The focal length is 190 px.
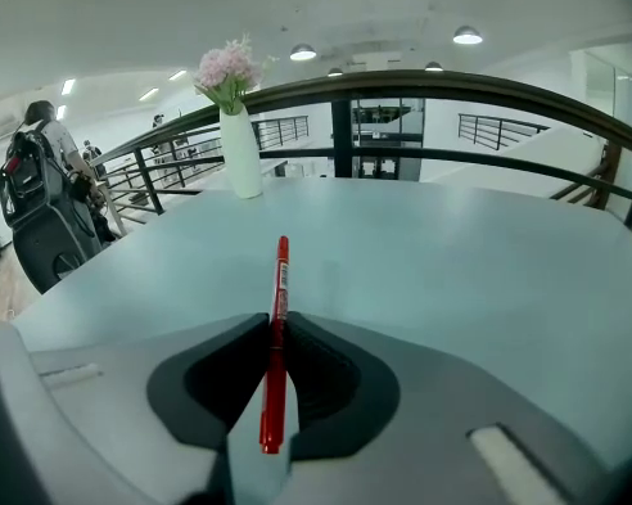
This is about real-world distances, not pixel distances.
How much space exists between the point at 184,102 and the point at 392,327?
6.682m

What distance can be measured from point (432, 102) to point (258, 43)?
551.9 cm

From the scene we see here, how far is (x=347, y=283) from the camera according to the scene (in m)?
0.206

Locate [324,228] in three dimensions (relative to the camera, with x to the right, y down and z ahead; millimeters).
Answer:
(13, -36, 290)

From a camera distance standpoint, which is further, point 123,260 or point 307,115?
point 307,115

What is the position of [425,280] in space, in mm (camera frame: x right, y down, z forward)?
(117, 32, 202)

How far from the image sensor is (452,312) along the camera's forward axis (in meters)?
0.168

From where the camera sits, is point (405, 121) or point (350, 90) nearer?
point (350, 90)

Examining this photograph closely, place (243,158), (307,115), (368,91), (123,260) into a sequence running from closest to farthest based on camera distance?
(123,260) → (243,158) → (368,91) → (307,115)

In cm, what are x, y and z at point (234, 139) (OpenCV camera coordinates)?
(-15.7, -22.3, 32.0)

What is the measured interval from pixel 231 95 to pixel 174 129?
2.582ft

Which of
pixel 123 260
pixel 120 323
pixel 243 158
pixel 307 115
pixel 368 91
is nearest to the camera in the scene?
pixel 120 323

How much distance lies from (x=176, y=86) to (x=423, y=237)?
6842 mm

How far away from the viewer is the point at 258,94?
1.654 feet

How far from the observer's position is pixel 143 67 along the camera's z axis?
1.357 m

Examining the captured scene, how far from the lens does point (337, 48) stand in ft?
12.453

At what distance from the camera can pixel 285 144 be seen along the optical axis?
5.512 m

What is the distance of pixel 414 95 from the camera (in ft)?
1.407

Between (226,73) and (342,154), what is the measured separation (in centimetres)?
46.9

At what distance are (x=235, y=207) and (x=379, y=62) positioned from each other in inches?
260.08

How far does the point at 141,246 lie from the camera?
0.265 metres

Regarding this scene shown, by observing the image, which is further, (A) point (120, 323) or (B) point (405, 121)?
(B) point (405, 121)

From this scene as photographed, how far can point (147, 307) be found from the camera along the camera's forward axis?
170mm
